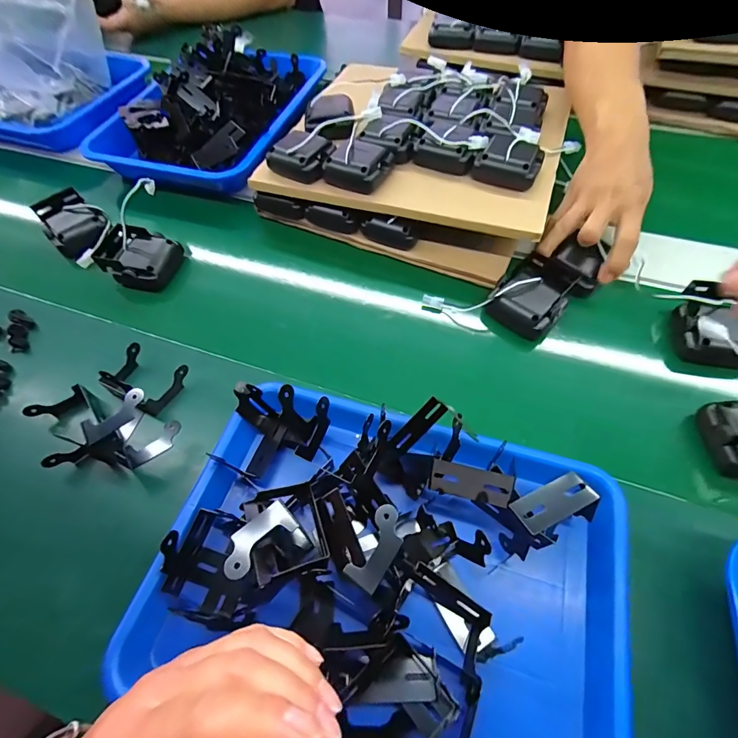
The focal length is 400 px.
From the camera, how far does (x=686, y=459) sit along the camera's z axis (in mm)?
416

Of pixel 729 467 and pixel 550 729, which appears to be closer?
pixel 550 729

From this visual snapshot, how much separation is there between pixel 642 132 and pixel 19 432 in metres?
0.715

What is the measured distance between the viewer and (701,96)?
597 mm

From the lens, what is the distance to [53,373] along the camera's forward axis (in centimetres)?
44.3

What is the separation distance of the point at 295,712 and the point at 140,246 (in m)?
0.514

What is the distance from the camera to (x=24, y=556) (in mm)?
351

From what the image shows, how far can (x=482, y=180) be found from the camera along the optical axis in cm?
46.5

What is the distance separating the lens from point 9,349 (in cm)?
44.7

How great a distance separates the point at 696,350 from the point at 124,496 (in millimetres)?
587

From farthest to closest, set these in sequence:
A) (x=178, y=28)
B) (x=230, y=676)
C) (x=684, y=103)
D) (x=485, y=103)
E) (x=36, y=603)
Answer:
(x=178, y=28) > (x=684, y=103) > (x=485, y=103) > (x=36, y=603) > (x=230, y=676)

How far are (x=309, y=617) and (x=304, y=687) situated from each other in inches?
5.72

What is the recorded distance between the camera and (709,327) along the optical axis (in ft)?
1.217

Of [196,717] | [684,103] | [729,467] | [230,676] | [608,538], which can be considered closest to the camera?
[196,717]

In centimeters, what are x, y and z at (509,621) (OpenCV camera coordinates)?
(10.5, 18.9, 30.1)

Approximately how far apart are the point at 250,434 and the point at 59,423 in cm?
20.3

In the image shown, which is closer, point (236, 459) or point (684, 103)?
point (236, 459)

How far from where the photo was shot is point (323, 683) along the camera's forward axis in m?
0.177

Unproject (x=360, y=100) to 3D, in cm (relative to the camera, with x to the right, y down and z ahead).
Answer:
(-1.2, -36.8, 55.0)

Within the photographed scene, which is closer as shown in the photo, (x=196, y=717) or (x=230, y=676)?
(x=196, y=717)

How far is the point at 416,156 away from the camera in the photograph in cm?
48.8

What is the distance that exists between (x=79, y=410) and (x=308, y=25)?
43.45 inches

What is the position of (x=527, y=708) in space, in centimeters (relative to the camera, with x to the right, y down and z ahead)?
(10.9, 23.4, 27.7)
